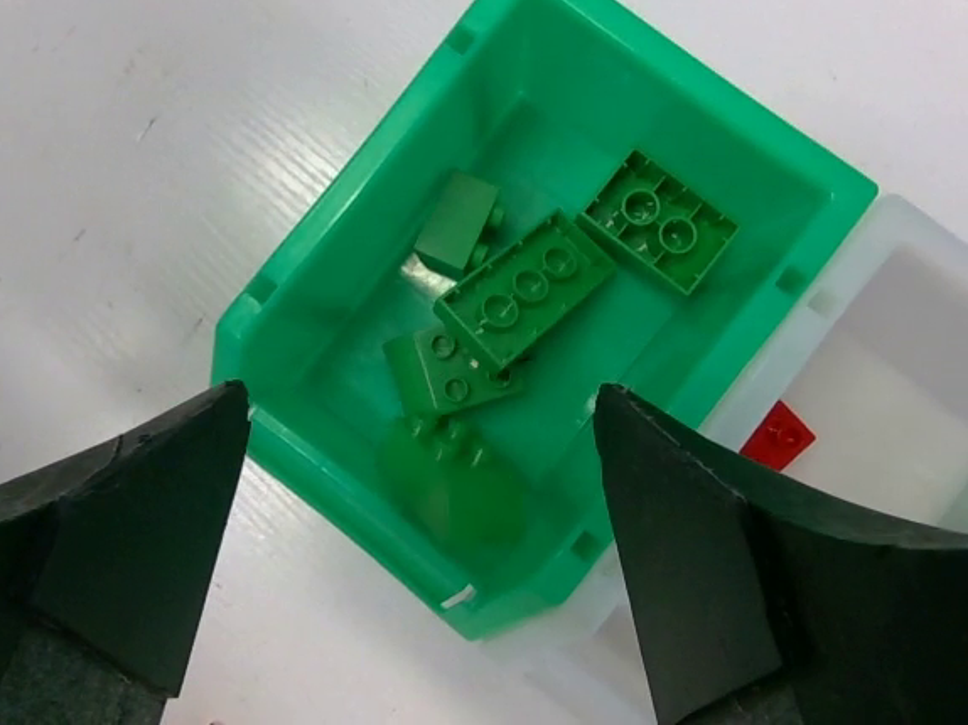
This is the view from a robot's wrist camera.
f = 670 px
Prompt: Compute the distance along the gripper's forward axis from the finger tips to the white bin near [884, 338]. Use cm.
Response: 6.3 centimeters

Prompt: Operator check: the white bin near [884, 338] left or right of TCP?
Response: Right

